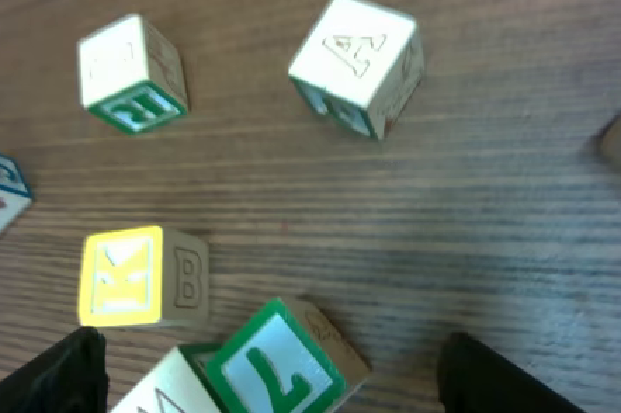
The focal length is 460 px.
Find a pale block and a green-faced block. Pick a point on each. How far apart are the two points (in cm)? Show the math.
Pale block: at (358, 63), depth ≈ 13.4 cm
Green-faced block: at (129, 62), depth ≈ 16.8 cm
Difference across the image ≈ 7.9 cm
Depth difference = 16.8 − 13.4 = 3.4 cm
Straight-line distance = √(difference across the image² + depth difference²) = √(7.9² + 3.4²) = 8.6 cm
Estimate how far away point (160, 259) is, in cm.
13.9
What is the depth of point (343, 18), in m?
0.139
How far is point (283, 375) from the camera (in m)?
0.116
